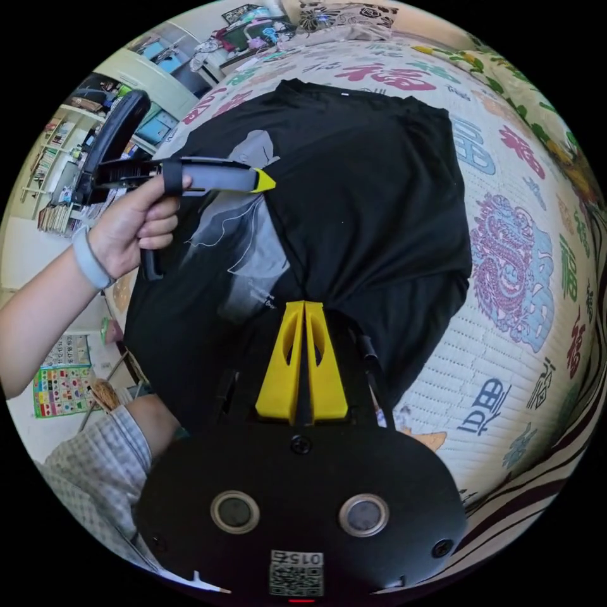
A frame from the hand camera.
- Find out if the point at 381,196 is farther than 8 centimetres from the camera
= Yes
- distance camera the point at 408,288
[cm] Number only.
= 14.8
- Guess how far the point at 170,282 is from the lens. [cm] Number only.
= 25.0
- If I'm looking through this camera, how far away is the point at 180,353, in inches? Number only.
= 9.4
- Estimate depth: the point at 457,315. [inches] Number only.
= 5.3
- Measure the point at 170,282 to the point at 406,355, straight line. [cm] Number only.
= 35.0
